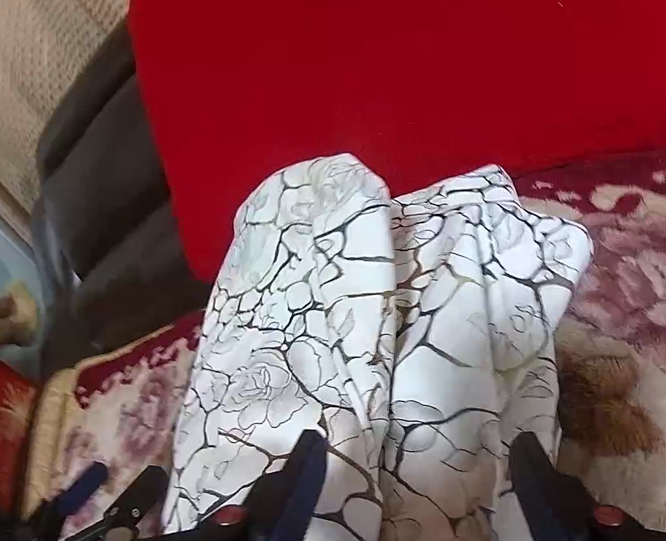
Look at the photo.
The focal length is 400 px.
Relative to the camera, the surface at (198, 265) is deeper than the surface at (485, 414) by 39cm.
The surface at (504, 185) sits 28cm from the camera.
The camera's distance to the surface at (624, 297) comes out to 18cm.
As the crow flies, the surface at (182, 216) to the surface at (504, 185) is 41cm.
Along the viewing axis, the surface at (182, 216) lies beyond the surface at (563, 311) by 35cm.
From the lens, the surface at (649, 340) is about 16cm away.
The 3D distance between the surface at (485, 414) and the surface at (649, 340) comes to 11cm.
